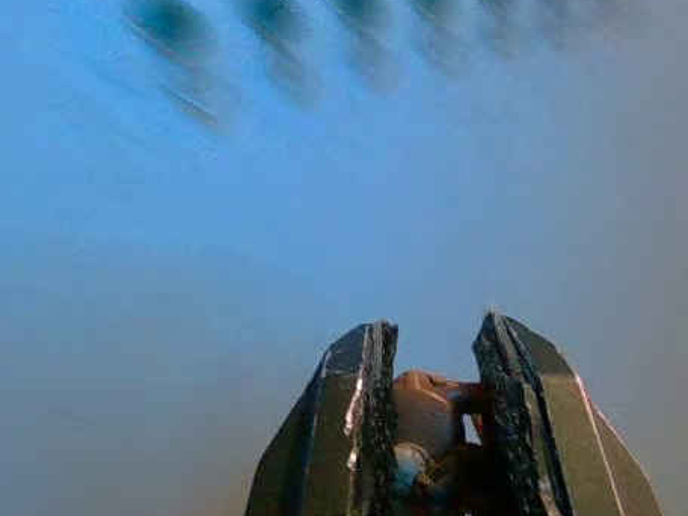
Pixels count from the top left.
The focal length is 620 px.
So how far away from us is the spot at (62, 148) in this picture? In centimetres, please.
18.5 centimetres
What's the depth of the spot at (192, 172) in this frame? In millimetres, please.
207 millimetres
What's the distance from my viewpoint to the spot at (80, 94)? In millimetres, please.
185 millimetres
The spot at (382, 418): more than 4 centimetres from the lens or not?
yes
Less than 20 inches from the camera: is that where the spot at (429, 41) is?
yes
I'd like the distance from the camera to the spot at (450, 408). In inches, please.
3.8 inches
